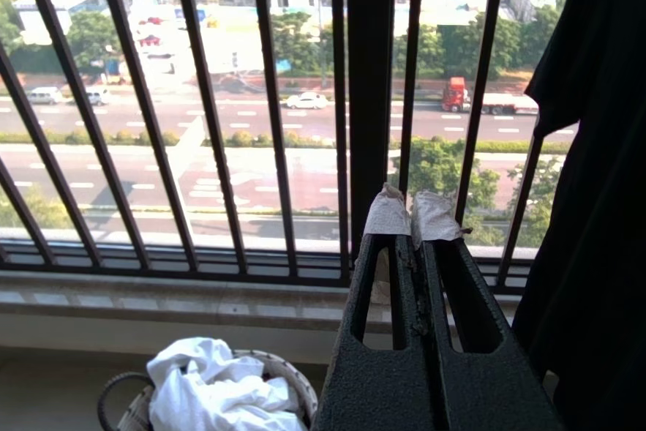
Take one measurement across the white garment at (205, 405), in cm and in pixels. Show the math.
Actual size ≈ 27.8 cm
Endpoints: (150, 405), (297, 406)
Size in the image = √((297 − 150)² + (406 − 405)²) = 147 px
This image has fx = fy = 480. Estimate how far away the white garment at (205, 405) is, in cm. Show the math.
Distance from the camera = focal length × actual size ÷ size in the image = 480 × 27.8 ÷ 147 = 90.8 cm
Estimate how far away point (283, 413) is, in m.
0.92
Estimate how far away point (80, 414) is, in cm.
128.0
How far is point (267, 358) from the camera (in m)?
1.02
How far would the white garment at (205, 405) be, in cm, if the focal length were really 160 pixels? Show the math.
Distance from the camera = focal length × actual size ÷ size in the image = 160 × 27.8 ÷ 147 = 30.3 cm
